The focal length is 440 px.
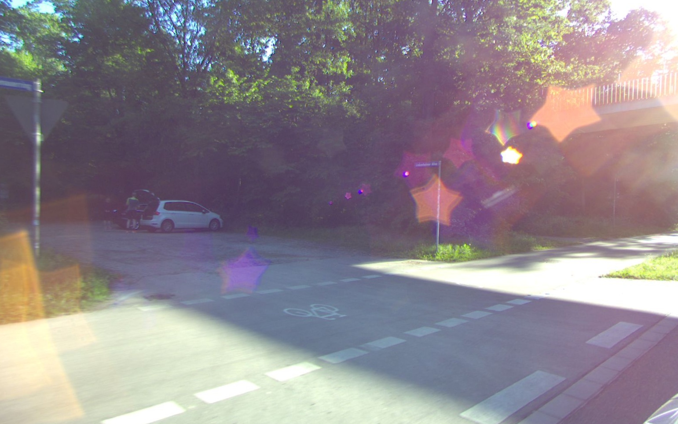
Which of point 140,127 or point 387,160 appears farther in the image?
point 140,127

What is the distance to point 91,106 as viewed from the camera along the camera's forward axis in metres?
31.2

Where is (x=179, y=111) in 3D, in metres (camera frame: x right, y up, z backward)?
(-9.69, 5.87, -25.73)

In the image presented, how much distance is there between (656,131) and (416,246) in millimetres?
30011

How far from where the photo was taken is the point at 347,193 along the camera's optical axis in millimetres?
21911

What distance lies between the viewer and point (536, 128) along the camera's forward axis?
1908 cm

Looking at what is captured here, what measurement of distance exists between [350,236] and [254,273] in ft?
26.0

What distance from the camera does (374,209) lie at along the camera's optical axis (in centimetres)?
1862

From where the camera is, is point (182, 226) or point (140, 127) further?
point (140, 127)

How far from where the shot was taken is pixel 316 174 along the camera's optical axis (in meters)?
19.8

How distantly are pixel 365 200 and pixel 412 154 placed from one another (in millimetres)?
4196

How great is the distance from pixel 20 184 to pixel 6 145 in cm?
634

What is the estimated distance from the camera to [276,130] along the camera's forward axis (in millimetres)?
19116

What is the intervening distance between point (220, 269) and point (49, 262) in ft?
11.4

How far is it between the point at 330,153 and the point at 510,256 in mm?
10274

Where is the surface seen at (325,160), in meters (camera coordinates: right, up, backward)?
(-0.67, 2.36, -21.09)

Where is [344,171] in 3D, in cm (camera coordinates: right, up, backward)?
(23, 178, -2013)

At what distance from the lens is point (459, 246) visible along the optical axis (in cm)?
1442

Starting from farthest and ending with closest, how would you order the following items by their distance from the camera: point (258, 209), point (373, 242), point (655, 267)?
1. point (258, 209)
2. point (373, 242)
3. point (655, 267)

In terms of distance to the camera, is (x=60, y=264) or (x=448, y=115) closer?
(x=60, y=264)

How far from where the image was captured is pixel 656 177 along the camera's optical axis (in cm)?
3511

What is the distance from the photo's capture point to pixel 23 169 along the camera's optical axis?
28281 mm

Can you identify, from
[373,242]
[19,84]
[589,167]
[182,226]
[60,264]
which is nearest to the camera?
[19,84]
